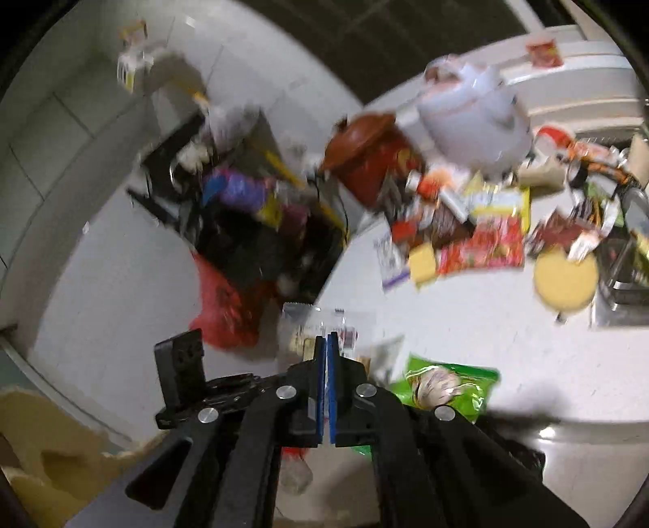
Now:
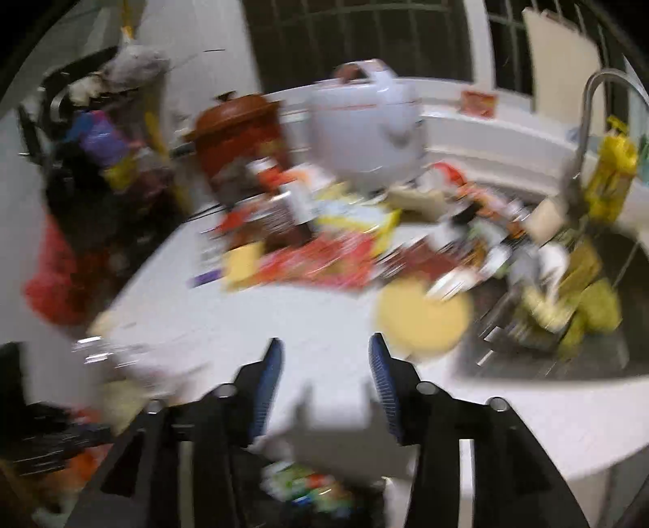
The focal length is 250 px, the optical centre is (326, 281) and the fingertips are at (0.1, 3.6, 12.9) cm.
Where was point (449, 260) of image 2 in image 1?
[578, 224]
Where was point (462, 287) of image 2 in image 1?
[590, 246]
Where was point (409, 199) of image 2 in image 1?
[534, 177]
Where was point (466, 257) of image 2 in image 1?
[589, 217]
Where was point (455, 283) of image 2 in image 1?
[585, 244]
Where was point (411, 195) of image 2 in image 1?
[534, 173]
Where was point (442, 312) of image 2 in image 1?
[580, 271]
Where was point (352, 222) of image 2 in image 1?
[498, 209]
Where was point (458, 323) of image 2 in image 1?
[592, 278]
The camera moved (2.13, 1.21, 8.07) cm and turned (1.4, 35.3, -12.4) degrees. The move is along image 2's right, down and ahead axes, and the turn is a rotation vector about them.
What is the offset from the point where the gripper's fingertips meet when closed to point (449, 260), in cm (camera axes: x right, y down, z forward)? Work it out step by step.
In image 1: (578, 224)
Lens distortion: too large to triangulate
Estimated depth: about 23.8 cm
Right of the camera: about 12.8 cm
Down from the camera: about -2.2 cm
Offset = (right, down, depth) - fingertips = (12.8, -2.2, 23.8) - (0.1, 3.6, 12.9) = (12.7, -5.8, 10.9) cm
Would closing now pinch that exact spot? no
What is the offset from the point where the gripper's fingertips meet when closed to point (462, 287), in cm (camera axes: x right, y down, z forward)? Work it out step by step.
In image 1: (590, 246)
Lens distortion: too large to triangulate
Estimated depth: about 21.5 cm
Right of the camera: about 13.0 cm
Down from the camera: about 0.5 cm
Offset = (right, down, depth) - fingertips = (13.0, 0.5, 21.5) - (0.1, 3.6, 12.9) = (12.9, -3.1, 8.6) cm
Would closing now pinch that exact spot? no
